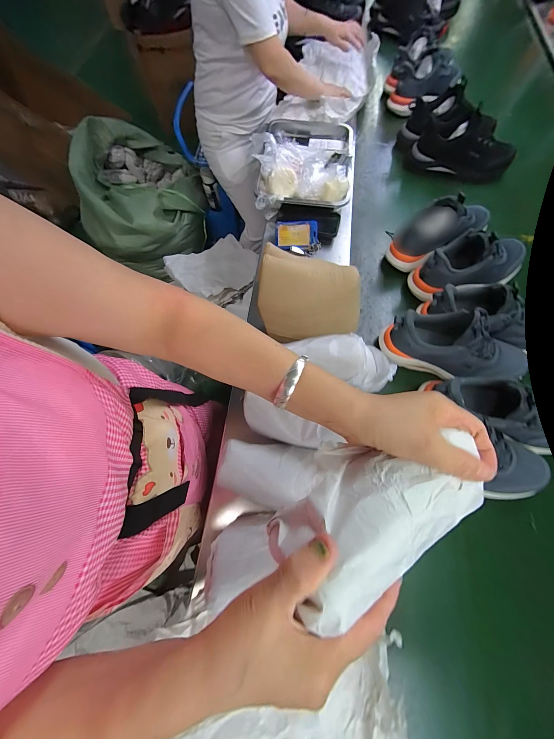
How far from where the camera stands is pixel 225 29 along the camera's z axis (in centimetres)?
72.3

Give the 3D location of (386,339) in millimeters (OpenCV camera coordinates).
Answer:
(246, -68, 594)

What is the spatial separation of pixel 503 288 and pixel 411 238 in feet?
0.763

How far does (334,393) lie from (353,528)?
10.2 cm

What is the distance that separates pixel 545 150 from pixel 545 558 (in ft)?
5.712

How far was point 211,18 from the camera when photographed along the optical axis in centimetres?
73.3

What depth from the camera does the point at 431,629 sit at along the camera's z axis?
1034 mm

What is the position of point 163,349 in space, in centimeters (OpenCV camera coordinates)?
(-11.3, -2.0, 26.1)

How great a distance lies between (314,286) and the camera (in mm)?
472

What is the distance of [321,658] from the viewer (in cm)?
15.7

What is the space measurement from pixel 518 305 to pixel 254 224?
0.979 metres

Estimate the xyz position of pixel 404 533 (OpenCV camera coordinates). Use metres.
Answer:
(0.091, 0.117, 0.189)

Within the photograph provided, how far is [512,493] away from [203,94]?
1.419m

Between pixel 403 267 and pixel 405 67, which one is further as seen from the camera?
pixel 405 67

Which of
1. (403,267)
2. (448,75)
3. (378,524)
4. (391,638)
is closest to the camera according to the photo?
(378,524)

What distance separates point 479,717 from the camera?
812 millimetres

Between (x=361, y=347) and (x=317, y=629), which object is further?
(x=361, y=347)

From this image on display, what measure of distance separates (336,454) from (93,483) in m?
0.197

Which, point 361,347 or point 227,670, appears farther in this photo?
point 361,347

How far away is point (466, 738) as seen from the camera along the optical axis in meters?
0.797

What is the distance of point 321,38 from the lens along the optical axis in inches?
37.15

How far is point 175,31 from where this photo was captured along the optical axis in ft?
5.294

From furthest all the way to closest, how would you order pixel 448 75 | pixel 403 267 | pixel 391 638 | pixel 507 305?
1. pixel 448 75
2. pixel 403 267
3. pixel 507 305
4. pixel 391 638
